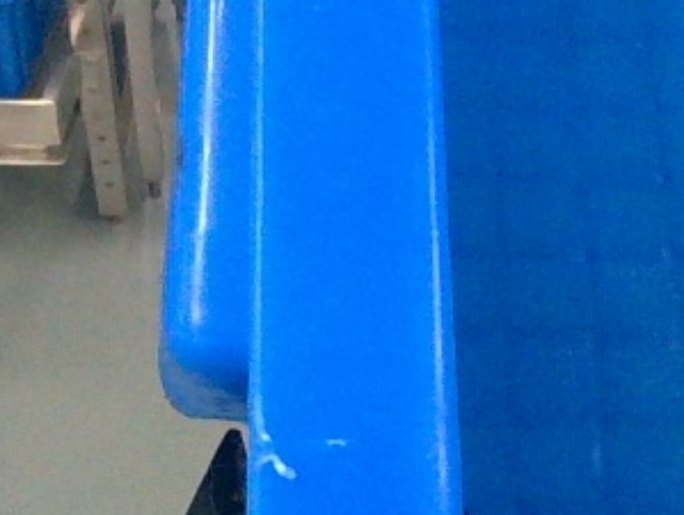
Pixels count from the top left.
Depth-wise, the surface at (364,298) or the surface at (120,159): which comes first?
the surface at (364,298)
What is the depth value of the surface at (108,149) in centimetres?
139.0 cm
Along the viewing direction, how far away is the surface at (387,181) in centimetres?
7.1 cm
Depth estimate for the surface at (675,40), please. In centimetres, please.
26.7 cm
